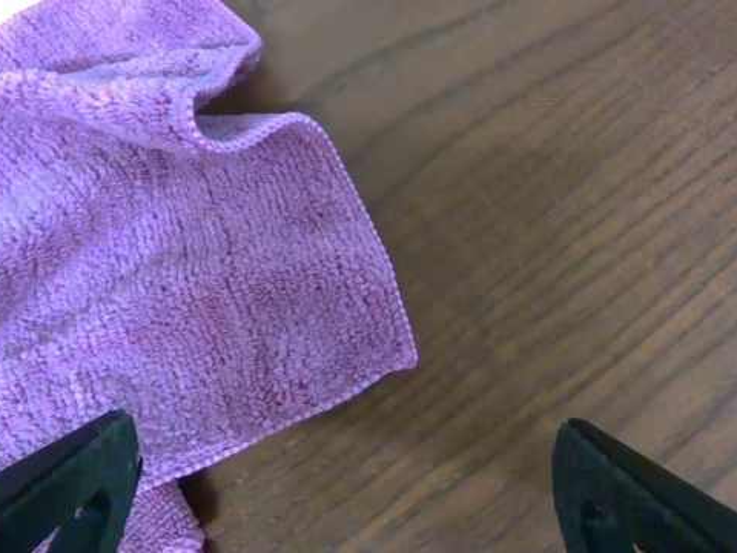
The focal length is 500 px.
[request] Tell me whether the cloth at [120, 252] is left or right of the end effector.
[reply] left
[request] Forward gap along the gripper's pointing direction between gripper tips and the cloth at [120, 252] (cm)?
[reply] 6.6
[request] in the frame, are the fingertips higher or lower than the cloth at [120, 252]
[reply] lower
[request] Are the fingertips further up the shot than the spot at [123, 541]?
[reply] yes
